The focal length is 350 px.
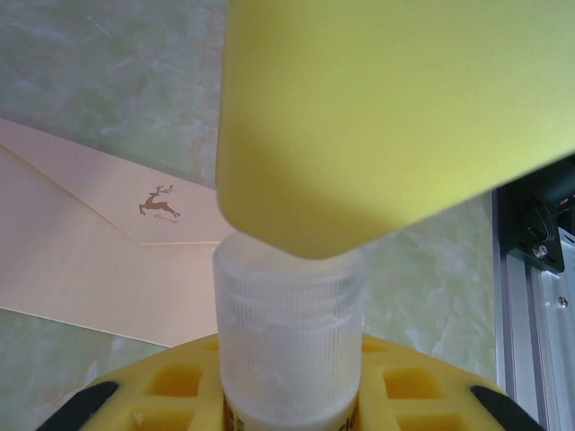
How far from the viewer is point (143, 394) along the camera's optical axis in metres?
0.063

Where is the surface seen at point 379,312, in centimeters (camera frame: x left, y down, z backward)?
(-6.7, 7.1, -25.7)

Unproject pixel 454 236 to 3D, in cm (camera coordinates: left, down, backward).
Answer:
(-15.3, 2.0, -32.4)

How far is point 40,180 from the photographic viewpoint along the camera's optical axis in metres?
0.214

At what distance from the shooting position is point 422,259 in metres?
0.297

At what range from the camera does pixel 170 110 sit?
0.276 meters

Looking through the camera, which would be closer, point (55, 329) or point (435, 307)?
point (55, 329)

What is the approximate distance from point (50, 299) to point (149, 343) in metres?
0.057

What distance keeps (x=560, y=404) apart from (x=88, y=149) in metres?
0.400

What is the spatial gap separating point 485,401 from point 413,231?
261mm

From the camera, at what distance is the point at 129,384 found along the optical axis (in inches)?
2.54

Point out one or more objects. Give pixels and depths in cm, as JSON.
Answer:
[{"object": "white glue stick", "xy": [287, 314], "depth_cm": 5.1}, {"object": "aluminium rail", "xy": [539, 296], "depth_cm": 32.7}]

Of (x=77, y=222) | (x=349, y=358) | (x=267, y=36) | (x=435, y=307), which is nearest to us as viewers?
(x=267, y=36)

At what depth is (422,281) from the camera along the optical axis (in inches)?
11.22

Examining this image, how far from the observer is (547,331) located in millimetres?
309

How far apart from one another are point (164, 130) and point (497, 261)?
1.035 ft

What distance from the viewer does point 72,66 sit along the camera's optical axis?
26.3cm

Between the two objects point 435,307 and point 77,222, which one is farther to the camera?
point 435,307
